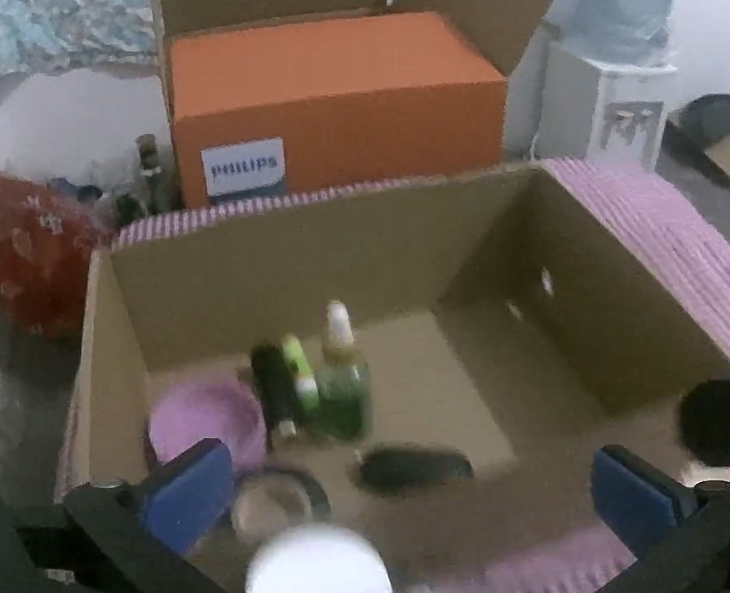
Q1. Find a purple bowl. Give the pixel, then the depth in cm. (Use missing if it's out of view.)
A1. 204,422, 36 cm

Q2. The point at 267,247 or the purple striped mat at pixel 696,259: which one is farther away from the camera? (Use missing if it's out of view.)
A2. The purple striped mat at pixel 696,259

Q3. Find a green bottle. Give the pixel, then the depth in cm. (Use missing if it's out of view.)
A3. 342,390, 33 cm

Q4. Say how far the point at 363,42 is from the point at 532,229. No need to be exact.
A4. Around 45 cm

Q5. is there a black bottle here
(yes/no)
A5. Yes

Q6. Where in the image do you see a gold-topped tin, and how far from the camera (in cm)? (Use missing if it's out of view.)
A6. missing

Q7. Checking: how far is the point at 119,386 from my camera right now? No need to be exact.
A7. Around 32 cm

